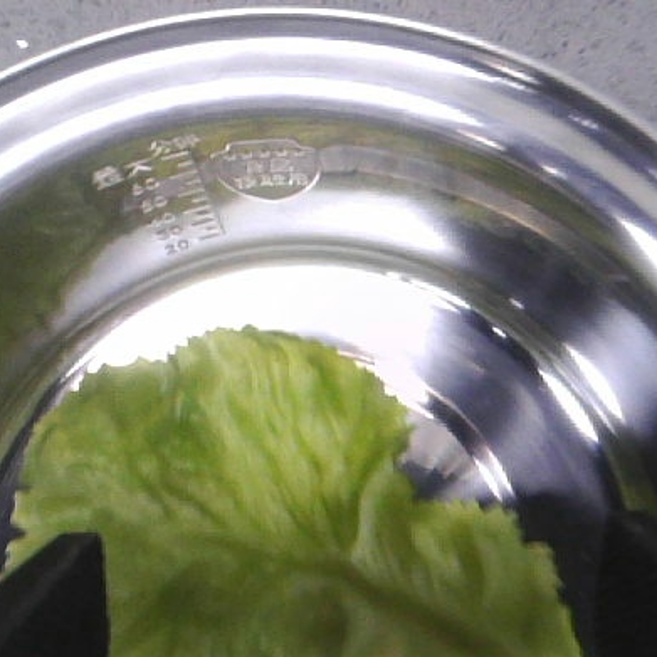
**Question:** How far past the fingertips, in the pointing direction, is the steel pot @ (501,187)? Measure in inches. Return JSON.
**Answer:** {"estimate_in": 4}

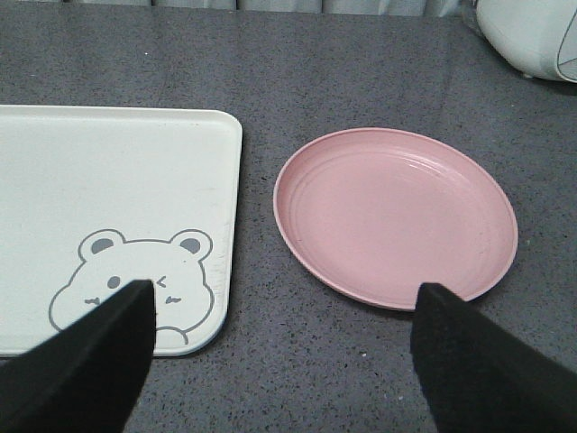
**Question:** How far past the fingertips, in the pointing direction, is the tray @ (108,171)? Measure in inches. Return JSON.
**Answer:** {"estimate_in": 12}

